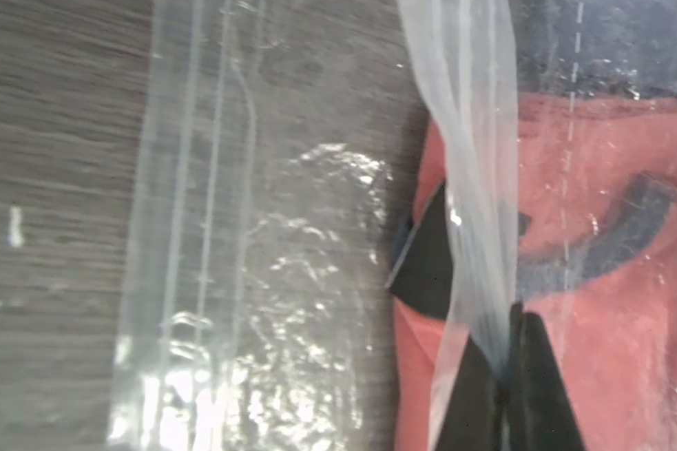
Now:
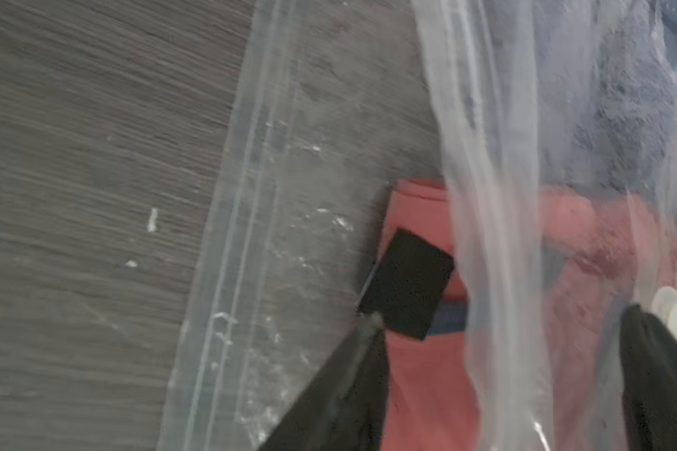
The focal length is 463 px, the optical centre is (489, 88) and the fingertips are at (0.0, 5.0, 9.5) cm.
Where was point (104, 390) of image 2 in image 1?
out of view
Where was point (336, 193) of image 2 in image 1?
[348, 116]
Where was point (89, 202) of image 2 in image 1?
out of view
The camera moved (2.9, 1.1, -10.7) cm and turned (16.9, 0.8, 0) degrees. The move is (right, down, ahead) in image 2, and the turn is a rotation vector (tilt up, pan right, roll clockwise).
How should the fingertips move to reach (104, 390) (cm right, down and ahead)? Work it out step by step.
Match in image 1: out of view, so can't triangulate
Depth: about 18.7 cm
Right of the camera: about -15.7 cm
Down from the camera: about 11.5 cm
From the fingertips = (right, down, depth) - fingertips = (-15.7, 11.5, 18.7) - (0.0, 5.0, 9.5) = (-15.7, 6.5, 9.2) cm
Between the fingers? no
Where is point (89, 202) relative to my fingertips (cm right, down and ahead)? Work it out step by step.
Match in image 1: out of view, so can't triangulate
Depth: about 20.1 cm
Right of the camera: about -17.5 cm
Down from the camera: about 4.6 cm
From the fingertips = (right, down, depth) - fingertips = (-17.5, 4.6, 20.1) - (0.0, 5.0, 9.5) = (-17.5, -0.4, 10.6) cm
Between the fingers? no
